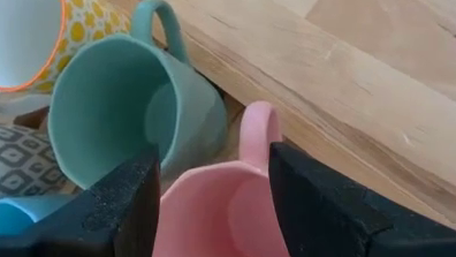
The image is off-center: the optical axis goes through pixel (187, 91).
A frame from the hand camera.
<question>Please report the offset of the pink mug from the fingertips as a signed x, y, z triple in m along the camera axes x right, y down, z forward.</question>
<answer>(0.014, 0.086, 0.135)</answer>
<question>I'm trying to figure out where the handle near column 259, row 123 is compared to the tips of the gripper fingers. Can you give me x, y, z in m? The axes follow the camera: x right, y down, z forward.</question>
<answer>(0.027, -0.003, 0.077)</answer>
